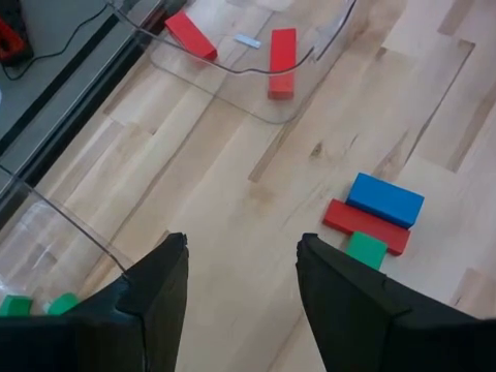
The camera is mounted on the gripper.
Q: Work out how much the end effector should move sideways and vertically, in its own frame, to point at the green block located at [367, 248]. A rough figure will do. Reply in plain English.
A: It's 13 centimeters to the right and 9 centimeters down.
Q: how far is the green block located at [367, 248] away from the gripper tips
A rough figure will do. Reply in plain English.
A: Estimated at 22 centimeters.
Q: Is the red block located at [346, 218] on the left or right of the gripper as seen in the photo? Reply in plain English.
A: Right, as far as I can tell.
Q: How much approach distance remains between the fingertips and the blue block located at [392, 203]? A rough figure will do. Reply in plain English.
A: Approximately 18 centimeters.
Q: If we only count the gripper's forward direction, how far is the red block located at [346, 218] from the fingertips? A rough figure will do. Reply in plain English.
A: 19 centimeters from the fingertips.
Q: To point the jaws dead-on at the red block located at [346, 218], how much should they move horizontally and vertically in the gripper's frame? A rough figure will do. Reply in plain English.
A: To line the gripper up with the red block located at [346, 218] in its own frame, it should move 12 centimeters to the right and 8 centimeters down.
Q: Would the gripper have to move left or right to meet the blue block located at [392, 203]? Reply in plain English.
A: My answer: right.
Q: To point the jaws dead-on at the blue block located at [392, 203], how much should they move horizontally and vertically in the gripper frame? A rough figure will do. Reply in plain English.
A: In gripper coordinates, pointing the fingers straight at the blue block located at [392, 203] calls for a shift of 15 centimeters to the right and 6 centimeters down.
